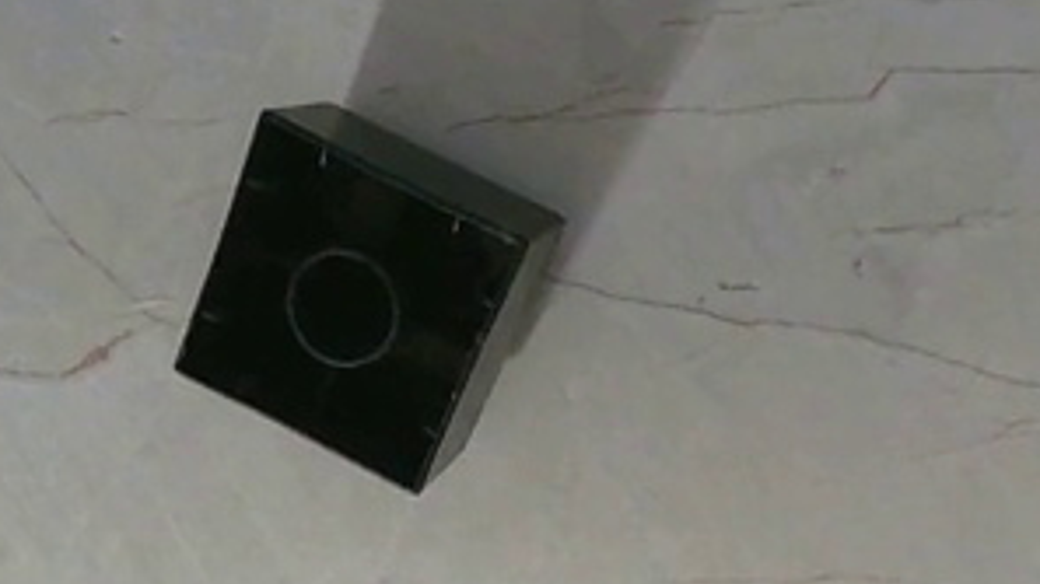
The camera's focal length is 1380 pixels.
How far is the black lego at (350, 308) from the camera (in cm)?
15.4
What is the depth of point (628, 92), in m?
0.16
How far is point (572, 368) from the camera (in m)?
0.17
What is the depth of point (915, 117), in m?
0.15
